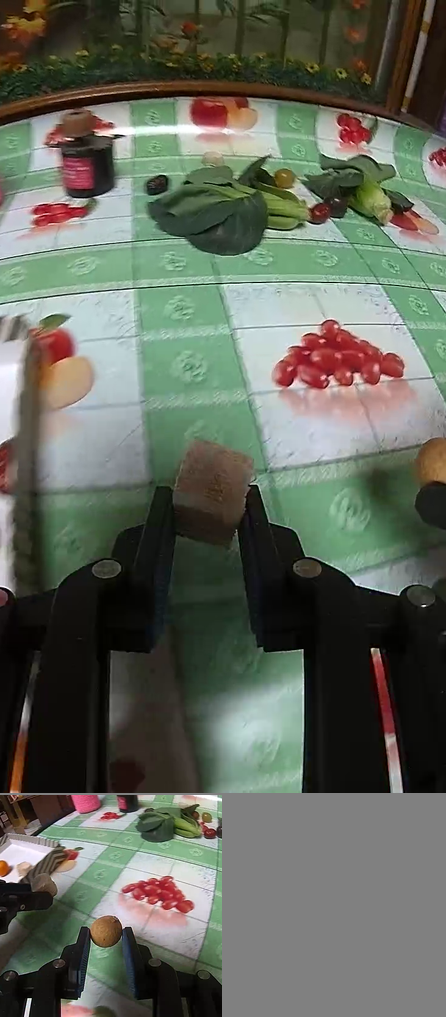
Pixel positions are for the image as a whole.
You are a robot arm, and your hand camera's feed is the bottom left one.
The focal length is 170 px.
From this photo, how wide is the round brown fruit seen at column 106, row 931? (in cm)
Roughly 2.3 centimeters
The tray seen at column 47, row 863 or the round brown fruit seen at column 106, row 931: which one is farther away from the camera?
The tray
